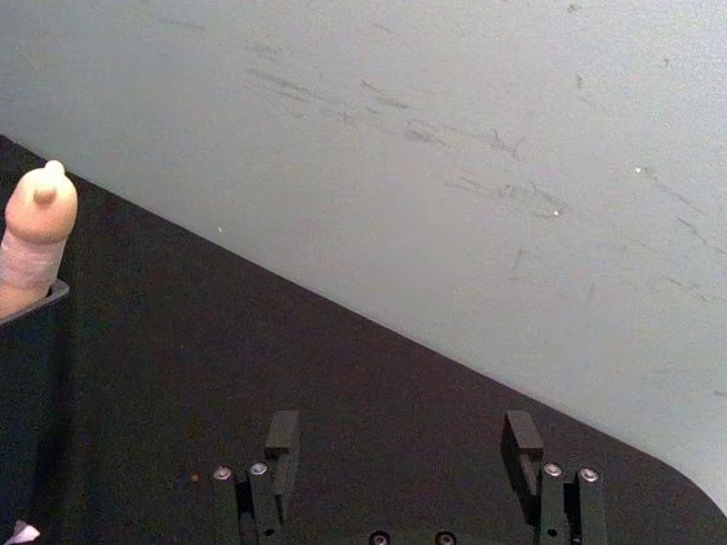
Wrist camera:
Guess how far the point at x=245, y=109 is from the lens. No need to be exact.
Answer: 17 inches or so.
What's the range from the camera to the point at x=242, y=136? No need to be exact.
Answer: Depth: 17 inches.
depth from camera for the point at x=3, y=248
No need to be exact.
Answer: The depth is 6 inches.
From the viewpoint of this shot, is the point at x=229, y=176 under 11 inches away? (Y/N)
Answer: N
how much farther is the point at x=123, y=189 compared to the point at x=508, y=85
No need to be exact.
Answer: Just about 6 inches.
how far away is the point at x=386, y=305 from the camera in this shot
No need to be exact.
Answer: Maybe 18 inches.
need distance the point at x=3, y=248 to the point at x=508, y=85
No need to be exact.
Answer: Close to 13 inches.
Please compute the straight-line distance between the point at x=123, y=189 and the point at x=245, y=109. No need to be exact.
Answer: Estimated: 6 inches.
